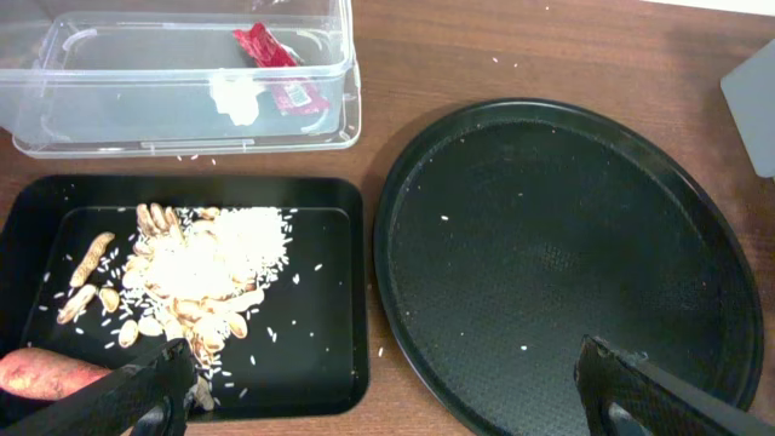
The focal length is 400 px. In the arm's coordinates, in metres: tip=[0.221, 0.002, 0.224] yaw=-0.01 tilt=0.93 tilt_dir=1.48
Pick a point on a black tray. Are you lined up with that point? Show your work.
Black tray: pixel (305, 380)
Spot straight below the gripper: (354, 397)
Offset right in the picture ≈ -0.036 m
Offset up in the picture ≈ 0.012 m
Picture right, in the arm's axes = (cos(yaw), sin(yaw)) = (cos(-0.01), sin(-0.01)) = (1.000, -0.010)
Picture up, in the arm's axes = (-sin(yaw), cos(yaw)) = (0.010, 1.000)
Move = offset right · picture right + offset up · picture up = -0.036 · (1.000, -0.010) + 0.012 · (0.010, 1.000) = (-0.036, 0.012) m
New position = tip + move = (0.221, 0.002) + (-0.036, 0.012) = (0.185, 0.014) m
Distance to move = √((-0.036)² + 0.012²) = 0.038 m
Lined up (within 0.02 m)? 0.038 ≥ 0.02, so no
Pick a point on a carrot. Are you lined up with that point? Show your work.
Carrot: pixel (41, 376)
Spot straight below the gripper: (354, 397)
Offset right in the picture ≈ -0.207 m
Offset up in the picture ≈ 0.009 m
Picture right, in the arm's axes = (cos(yaw), sin(yaw)) = (cos(-0.01), sin(-0.01)) = (1.000, -0.010)
Picture up, in the arm's axes = (-sin(yaw), cos(yaw)) = (0.010, 1.000)
Move = offset right · picture right + offset up · picture up = -0.207 · (1.000, -0.010) + 0.009 · (0.010, 1.000) = (-0.207, 0.011) m
New position = tip + move = (0.221, 0.002) + (-0.207, 0.011) = (0.014, 0.013) m
Distance to move = √((-0.207)² + 0.011²) = 0.207 m
Lined up (within 0.02 m)? 0.207 ≥ 0.02, so no
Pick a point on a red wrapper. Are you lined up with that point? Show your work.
Red wrapper: pixel (299, 101)
Spot straight below the gripper: (354, 397)
Offset right in the picture ≈ -0.060 m
Offset up in the picture ≈ 0.235 m
Picture right, in the arm's axes = (cos(yaw), sin(yaw)) = (cos(-0.01), sin(-0.01)) = (1.000, -0.010)
Picture up, in the arm's axes = (-sin(yaw), cos(yaw)) = (0.010, 1.000)
Move = offset right · picture right + offset up · picture up = -0.060 · (1.000, -0.010) + 0.235 · (0.010, 1.000) = (-0.058, 0.236) m
New position = tip + move = (0.221, 0.002) + (-0.058, 0.236) = (0.163, 0.238) m
Distance to move = √((-0.058)² + 0.236²) = 0.243 m
Lined up (within 0.02 m)? 0.243 ≥ 0.02, so no
